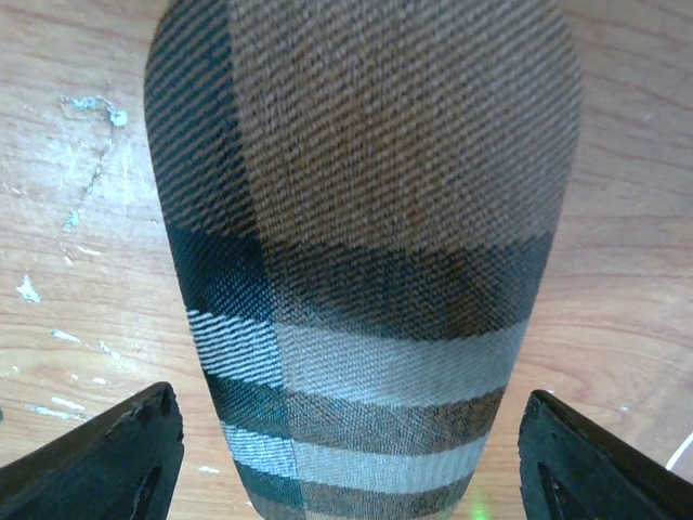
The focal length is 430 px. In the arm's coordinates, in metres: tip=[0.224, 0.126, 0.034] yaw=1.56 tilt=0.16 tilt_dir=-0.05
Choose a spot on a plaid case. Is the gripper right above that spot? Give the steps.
Plaid case: pixel (362, 157)
Spot straight below the gripper: (352, 402)
Offset right in the image ≈ 0.002 m
Offset up in the image ≈ 0.062 m
Image right, in the arm's axes = (cos(yaw), sin(yaw)) = (cos(1.56), sin(1.56)) = (0.011, 1.000)
Image up, in the arm's axes = (-sin(yaw), cos(yaw)) = (-1.000, 0.011)
Move = offset right · image right + offset up · image up = 0.002 · (0.011, 1.000) + 0.062 · (-1.000, 0.011) = (-0.062, 0.003) m
Goal = tip + move = (0.224, 0.126) + (-0.062, 0.003) = (0.162, 0.129) m
Distance to move = √((-0.062)² + 0.003²) = 0.062 m
Lined up (within 0.02 m)? 0.062 ≥ 0.02, so no
